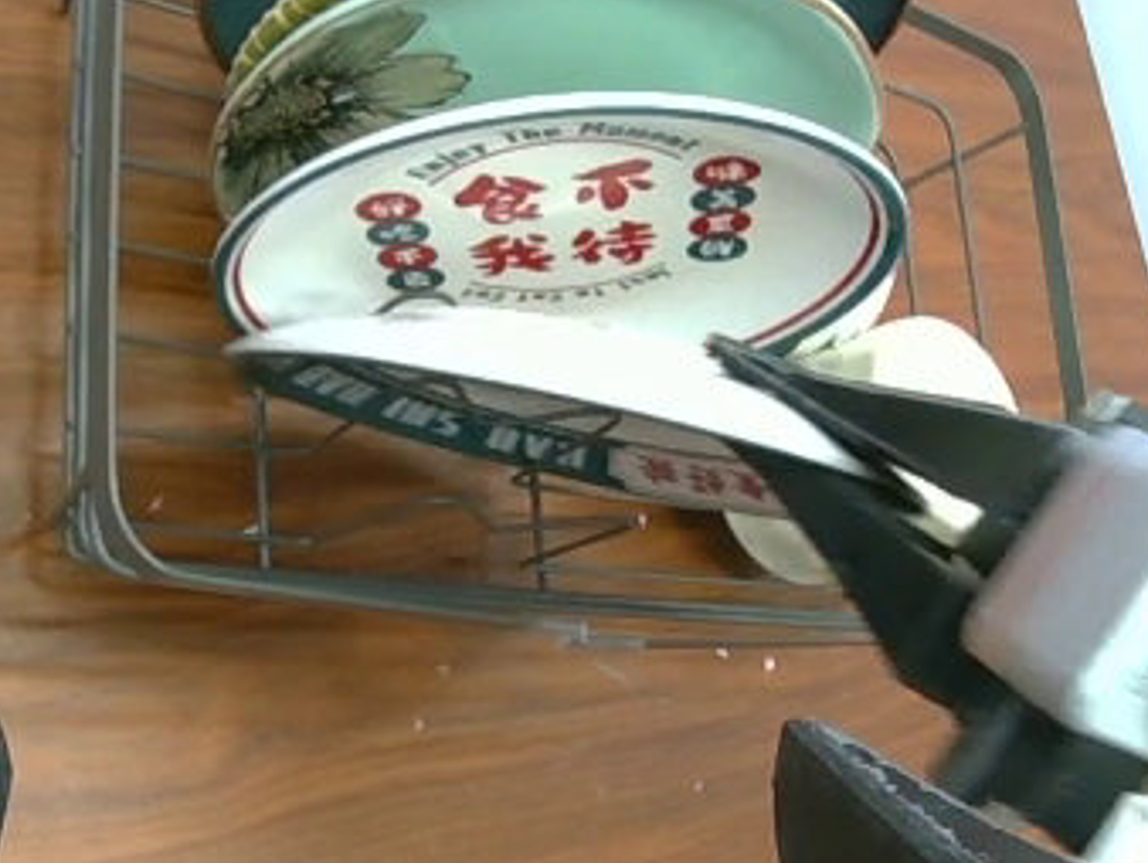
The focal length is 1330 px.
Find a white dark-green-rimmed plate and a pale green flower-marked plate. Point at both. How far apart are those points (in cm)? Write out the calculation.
White dark-green-rimmed plate: pixel (664, 215), depth ≈ 38.7 cm
Pale green flower-marked plate: pixel (606, 11), depth ≈ 33.9 cm
Difference across the image ≈ 4.7 cm
Depth difference = 38.7 − 33.9 = 4.8 cm
Straight-line distance = √(difference across the image² + depth difference²) = √(4.7² + 4.8²) = 6.7 cm
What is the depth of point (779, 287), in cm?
42.1
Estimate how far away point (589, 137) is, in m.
0.344
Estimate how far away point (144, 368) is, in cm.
42.5
